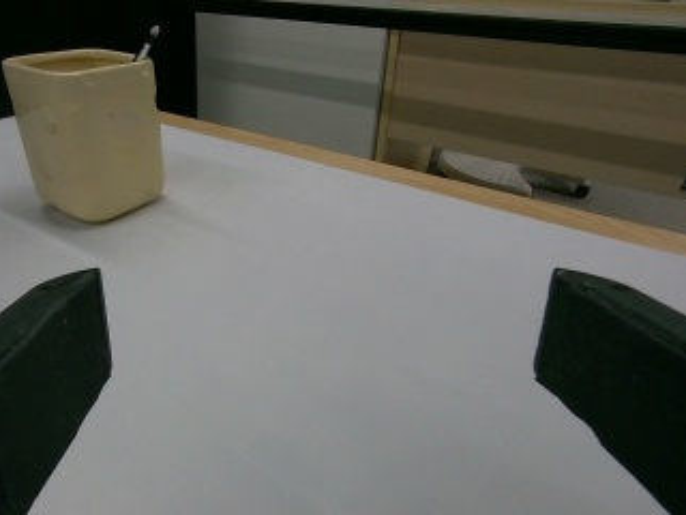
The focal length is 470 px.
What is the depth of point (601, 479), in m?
0.18
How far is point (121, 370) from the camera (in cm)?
22.4
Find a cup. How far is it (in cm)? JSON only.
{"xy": [80, 91], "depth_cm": 29.5}
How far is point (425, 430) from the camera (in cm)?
19.8
